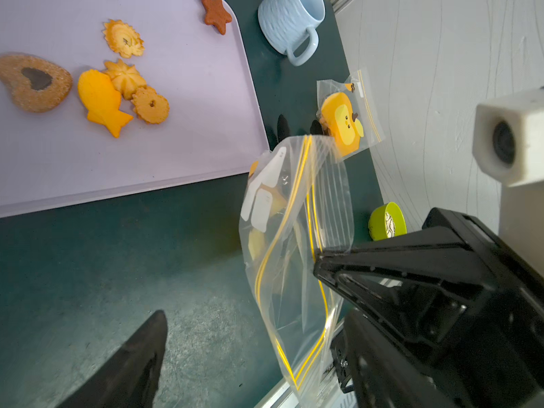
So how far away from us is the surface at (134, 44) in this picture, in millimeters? 252 millimeters
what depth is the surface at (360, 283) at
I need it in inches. 5.8 inches
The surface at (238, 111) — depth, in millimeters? 351 millimeters
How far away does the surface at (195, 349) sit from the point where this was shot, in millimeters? 261 millimeters
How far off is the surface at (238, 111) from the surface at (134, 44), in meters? 0.153 meters
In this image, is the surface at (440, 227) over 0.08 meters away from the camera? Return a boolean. true
